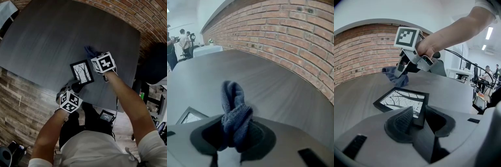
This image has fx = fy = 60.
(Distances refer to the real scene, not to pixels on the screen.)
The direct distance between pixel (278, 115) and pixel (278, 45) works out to 19 in.
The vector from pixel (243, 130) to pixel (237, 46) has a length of 37 in.
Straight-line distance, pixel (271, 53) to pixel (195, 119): 25 in.
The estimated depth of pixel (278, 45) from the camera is 18 in.
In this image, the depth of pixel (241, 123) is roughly 3 in.
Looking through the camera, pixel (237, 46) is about 31 in away.
